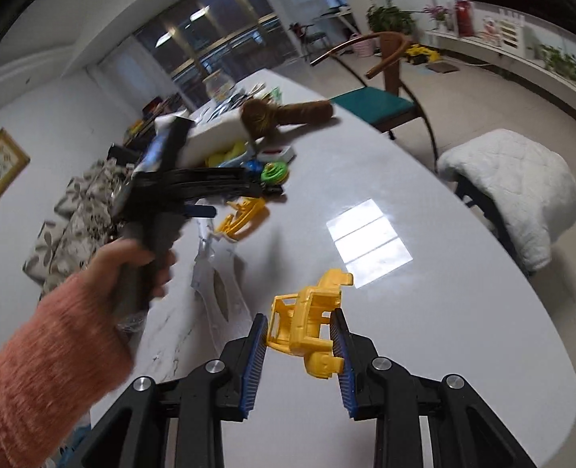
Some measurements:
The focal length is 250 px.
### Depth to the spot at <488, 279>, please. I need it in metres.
0.167 metres

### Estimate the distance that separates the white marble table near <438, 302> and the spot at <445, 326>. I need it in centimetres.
2.4 centimetres

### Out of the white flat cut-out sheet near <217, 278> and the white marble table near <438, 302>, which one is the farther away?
the white flat cut-out sheet

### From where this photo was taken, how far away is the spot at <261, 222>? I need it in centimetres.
34.9 centimetres

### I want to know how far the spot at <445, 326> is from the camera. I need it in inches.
6.6 inches

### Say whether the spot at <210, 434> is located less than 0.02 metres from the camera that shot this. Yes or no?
no

